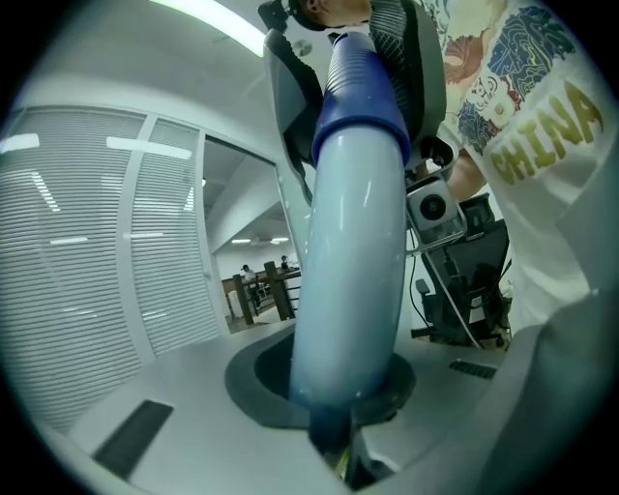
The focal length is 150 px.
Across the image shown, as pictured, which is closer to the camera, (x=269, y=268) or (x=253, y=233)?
(x=269, y=268)

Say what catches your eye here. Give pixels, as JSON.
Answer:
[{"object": "pale blue pole", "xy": [348, 271]}]

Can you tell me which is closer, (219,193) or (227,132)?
(227,132)

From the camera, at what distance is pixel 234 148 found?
122.7 centimetres

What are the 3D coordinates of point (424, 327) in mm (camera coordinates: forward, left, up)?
(1178, -1123, -821)

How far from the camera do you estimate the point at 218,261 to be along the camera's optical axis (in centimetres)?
387.9

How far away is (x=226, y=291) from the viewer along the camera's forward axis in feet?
13.425

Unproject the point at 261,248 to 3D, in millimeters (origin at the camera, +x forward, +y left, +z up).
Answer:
(4910, 1826, -61)

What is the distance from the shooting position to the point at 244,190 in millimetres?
2861

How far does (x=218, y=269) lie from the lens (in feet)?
13.199

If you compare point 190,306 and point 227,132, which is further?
point 227,132

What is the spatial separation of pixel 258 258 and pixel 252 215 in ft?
7.734

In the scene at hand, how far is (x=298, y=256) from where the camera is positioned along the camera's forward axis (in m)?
1.614

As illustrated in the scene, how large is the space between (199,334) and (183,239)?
0.572 meters

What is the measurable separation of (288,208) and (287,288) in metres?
1.496

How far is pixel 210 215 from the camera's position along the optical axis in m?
3.889

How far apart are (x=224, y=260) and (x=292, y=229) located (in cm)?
343.7

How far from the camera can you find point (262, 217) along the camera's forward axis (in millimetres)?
2737
